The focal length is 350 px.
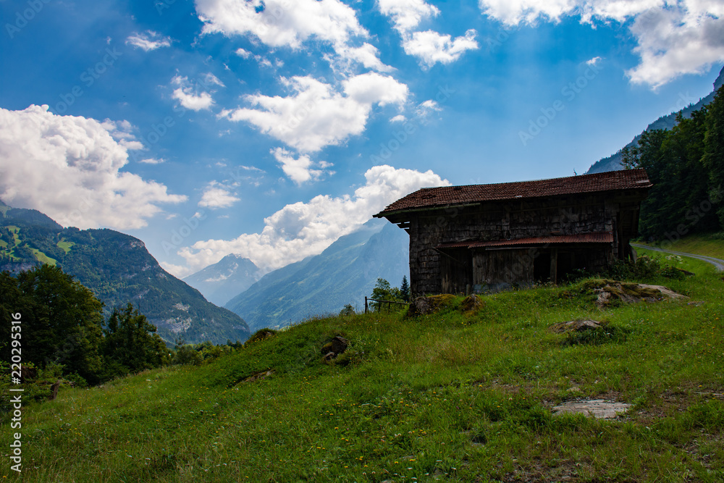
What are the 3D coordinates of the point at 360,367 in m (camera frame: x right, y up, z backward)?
(-0.03, -3.14, -8.78)

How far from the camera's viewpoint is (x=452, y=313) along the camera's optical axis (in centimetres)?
1242

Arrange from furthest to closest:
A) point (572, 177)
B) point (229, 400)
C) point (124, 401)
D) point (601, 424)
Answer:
point (572, 177) → point (124, 401) → point (229, 400) → point (601, 424)

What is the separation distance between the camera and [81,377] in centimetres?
2778

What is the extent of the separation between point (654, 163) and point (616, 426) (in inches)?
2448

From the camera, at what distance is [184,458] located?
5488mm

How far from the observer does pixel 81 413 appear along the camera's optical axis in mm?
9516

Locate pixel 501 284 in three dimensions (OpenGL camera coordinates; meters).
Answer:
(6.97, -2.14, -17.61)

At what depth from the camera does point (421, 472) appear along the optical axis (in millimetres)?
4125

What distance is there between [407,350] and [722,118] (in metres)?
48.1

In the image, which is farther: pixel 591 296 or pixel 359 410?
pixel 591 296

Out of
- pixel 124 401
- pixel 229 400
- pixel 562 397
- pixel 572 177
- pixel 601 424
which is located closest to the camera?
pixel 601 424

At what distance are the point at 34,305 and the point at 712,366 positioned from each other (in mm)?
38524

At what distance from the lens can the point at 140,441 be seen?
6.82m

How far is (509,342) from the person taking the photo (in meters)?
8.48

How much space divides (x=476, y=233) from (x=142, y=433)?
17.1 meters

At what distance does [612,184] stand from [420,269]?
10.6 meters

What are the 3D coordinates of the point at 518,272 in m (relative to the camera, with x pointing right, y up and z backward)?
(7.73, -1.54, -17.45)

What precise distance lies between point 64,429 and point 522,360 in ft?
32.6

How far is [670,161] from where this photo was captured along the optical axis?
46.8 meters

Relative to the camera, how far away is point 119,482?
199 inches

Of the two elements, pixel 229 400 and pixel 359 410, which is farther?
pixel 229 400

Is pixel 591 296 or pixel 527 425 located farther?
pixel 591 296
